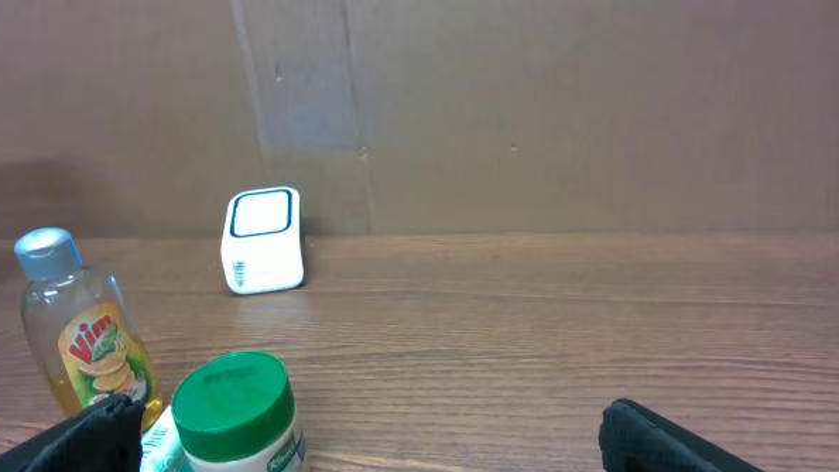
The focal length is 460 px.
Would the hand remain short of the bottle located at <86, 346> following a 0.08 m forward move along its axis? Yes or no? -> Yes
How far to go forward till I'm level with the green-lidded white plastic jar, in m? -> Approximately 0.122 m
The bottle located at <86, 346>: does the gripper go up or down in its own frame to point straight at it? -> Down
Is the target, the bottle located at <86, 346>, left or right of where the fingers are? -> Left
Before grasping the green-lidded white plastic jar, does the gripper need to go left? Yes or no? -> Yes
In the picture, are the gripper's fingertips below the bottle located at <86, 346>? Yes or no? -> Yes
